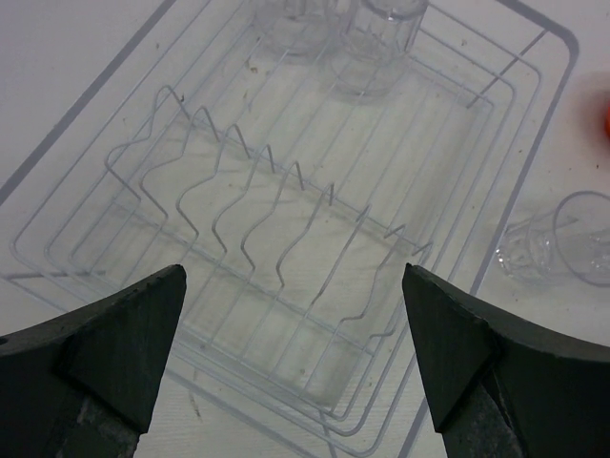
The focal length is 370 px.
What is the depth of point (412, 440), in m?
0.337
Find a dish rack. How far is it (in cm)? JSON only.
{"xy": [293, 191], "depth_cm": 37.5}
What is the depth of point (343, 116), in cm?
40.1
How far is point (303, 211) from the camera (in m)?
0.372
